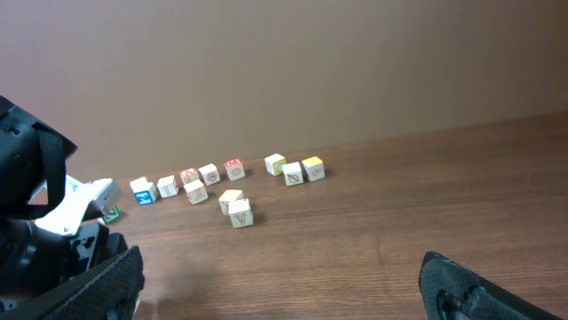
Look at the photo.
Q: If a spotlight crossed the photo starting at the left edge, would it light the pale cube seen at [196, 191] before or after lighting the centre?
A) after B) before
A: B
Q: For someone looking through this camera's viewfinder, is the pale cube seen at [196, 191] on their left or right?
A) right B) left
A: B
